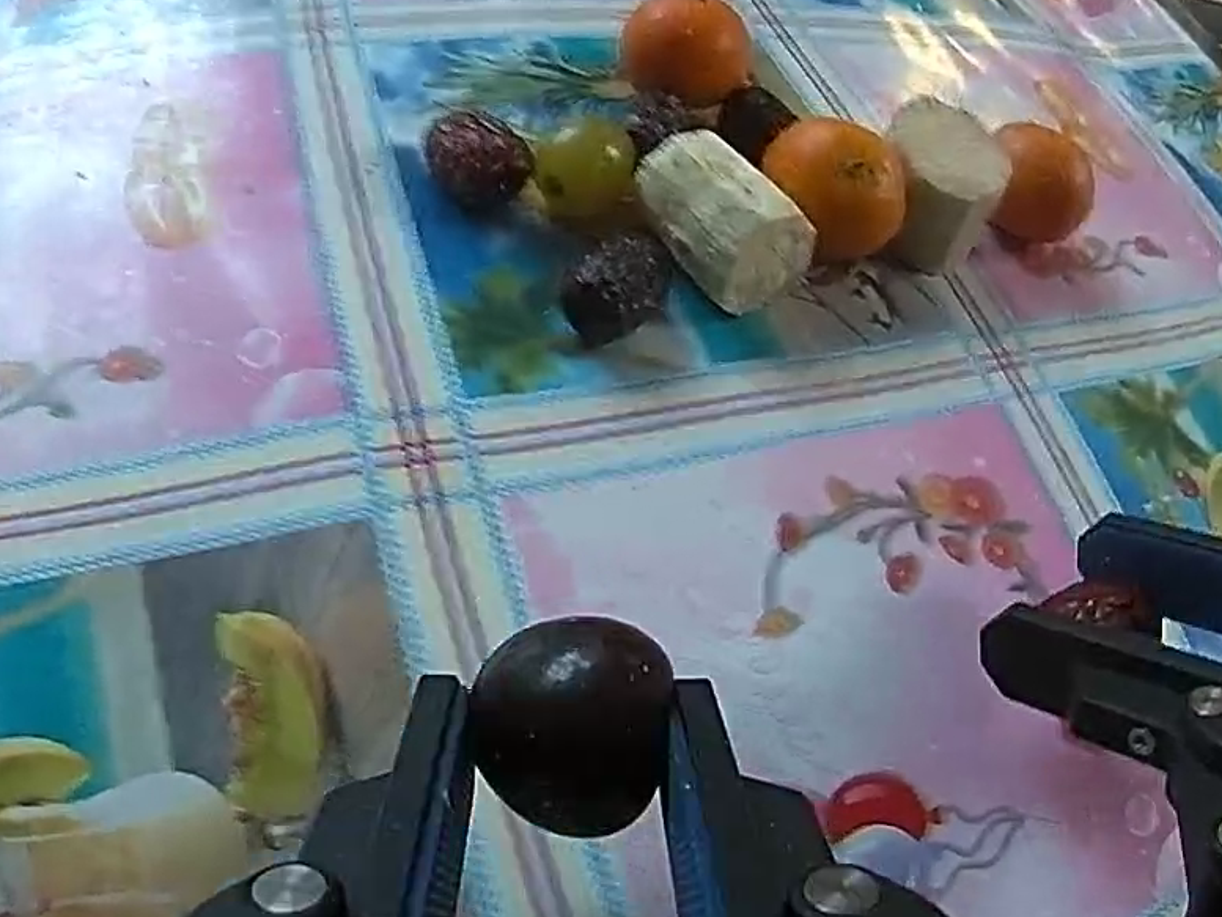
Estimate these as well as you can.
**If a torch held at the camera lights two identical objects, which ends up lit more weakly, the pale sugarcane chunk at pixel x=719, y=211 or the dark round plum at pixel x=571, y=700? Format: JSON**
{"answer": "the pale sugarcane chunk"}

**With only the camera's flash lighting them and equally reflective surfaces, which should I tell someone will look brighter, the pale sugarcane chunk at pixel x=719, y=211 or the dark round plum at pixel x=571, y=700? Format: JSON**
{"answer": "the dark round plum"}

